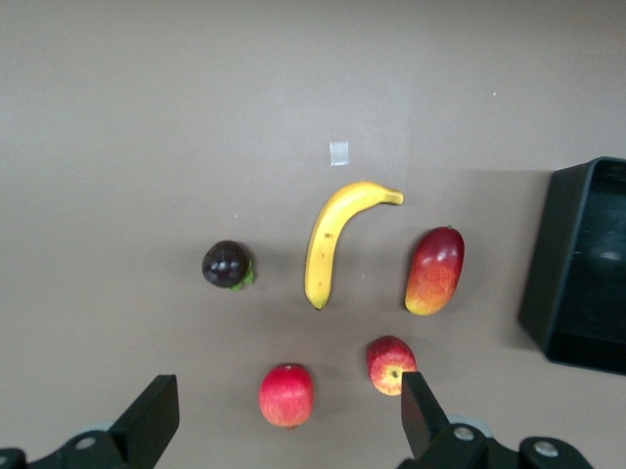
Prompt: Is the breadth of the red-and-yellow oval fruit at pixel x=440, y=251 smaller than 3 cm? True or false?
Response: False.

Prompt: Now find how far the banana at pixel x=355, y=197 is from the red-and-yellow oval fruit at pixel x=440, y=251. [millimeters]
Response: 124

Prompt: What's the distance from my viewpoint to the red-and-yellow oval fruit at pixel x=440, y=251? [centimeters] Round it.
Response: 46

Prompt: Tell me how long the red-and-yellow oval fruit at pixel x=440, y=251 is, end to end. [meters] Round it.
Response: 0.11

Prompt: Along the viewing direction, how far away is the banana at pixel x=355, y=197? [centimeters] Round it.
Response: 48

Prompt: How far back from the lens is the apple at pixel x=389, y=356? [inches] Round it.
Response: 19

